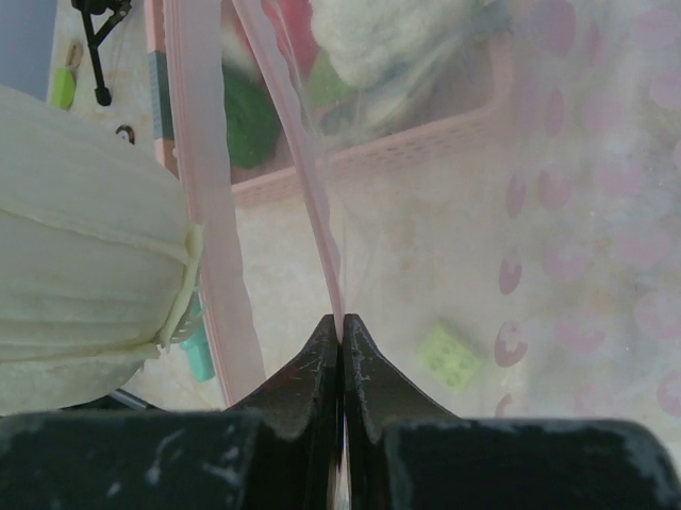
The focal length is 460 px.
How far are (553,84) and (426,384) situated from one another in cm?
23.8

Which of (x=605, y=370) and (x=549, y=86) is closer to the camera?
(x=605, y=370)

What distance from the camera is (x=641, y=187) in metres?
0.284

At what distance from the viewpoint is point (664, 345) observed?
275mm

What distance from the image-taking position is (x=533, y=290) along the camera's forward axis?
31.7 centimetres

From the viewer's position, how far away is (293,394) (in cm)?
8.3

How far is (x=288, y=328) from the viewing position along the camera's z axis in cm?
42.7

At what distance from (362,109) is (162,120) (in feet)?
0.616

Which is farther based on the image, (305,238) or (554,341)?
(305,238)

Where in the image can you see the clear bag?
[648, 244]

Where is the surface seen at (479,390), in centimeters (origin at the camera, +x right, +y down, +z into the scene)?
(10.2, 10.0, 33.4)

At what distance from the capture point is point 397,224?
37.2 centimetres

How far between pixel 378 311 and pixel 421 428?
349mm

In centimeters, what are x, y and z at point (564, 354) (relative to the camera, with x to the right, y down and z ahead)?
(15.2, 6.7, 30.5)

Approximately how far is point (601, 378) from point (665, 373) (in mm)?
36

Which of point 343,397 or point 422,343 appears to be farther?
point 422,343

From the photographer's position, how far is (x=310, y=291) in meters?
0.415

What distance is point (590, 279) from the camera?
0.298 metres
